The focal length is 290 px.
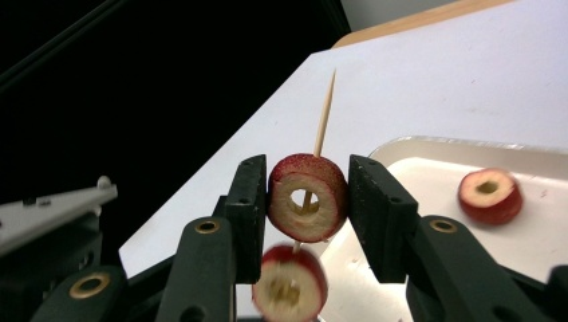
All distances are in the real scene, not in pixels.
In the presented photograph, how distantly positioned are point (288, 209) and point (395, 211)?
0.116 ft

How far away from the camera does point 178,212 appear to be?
0.434m

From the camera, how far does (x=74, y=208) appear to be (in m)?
0.129

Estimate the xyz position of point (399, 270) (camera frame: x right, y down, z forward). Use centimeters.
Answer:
(3.0, 2.8, 7.4)

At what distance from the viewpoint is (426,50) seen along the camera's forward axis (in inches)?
13.67

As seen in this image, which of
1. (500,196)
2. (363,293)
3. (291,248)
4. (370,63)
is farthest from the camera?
(370,63)

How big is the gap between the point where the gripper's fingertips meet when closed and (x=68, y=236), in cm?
10.8

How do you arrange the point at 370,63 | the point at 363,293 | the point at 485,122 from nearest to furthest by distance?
the point at 363,293
the point at 485,122
the point at 370,63

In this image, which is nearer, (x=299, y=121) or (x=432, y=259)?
(x=432, y=259)

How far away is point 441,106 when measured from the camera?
0.865 feet

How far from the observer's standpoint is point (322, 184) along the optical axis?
0.295 feet

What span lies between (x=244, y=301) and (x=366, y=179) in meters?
0.194

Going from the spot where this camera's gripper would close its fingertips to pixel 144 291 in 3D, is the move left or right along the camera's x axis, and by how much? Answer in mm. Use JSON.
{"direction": "left", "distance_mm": 39}

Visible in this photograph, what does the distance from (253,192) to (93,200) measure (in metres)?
0.099

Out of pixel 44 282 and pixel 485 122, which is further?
pixel 485 122

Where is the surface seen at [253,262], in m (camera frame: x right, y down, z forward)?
(-0.008, 0.026, 0.074)

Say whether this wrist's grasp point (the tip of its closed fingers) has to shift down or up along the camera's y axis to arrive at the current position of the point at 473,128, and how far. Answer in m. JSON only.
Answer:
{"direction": "up", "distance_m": 0.032}

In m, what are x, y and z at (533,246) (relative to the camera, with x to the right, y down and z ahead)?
(0.127, 0.043, 0.146)

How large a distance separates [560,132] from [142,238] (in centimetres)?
49.2

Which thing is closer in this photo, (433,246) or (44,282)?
(433,246)

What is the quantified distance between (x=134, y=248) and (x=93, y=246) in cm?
35.0

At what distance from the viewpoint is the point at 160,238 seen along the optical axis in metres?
0.411

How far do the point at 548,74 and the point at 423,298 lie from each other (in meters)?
0.249

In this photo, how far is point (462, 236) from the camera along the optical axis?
0.064m

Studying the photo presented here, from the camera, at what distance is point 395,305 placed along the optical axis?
0.165 metres

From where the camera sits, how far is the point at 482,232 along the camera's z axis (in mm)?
164

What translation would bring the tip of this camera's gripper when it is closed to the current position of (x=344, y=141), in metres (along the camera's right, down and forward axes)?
(0.057, -0.027, 0.202)
